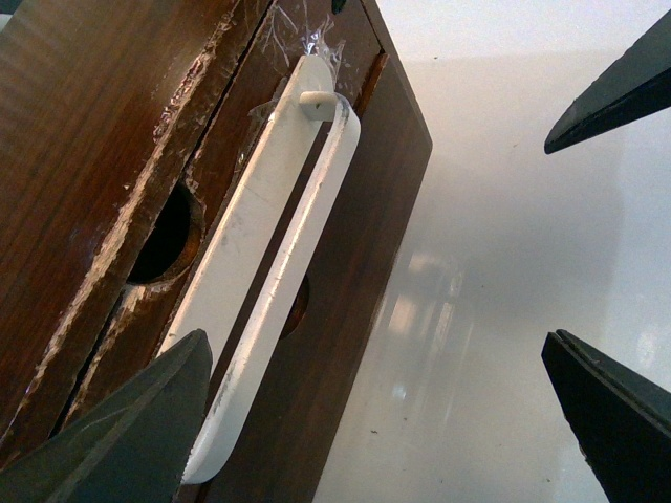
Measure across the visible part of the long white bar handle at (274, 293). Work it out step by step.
Actual size ~ 15.2 cm
Edge pixels: (220, 470), (336, 94)
Apparent size = sqrt((336 - 220)**2 + (470 - 94)**2) = 393 px
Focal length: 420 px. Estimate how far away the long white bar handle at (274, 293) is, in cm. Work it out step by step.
Depth = focal length * actual size / apparent size = 420 * 15.2 / 393 = 16.2 cm
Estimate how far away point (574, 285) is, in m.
0.265
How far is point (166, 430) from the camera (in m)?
0.081
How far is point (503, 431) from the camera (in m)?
0.249
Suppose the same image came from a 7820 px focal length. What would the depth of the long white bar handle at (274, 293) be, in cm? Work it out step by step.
Depth = focal length * actual size / apparent size = 7820 * 15.2 / 393 = 302.5 cm
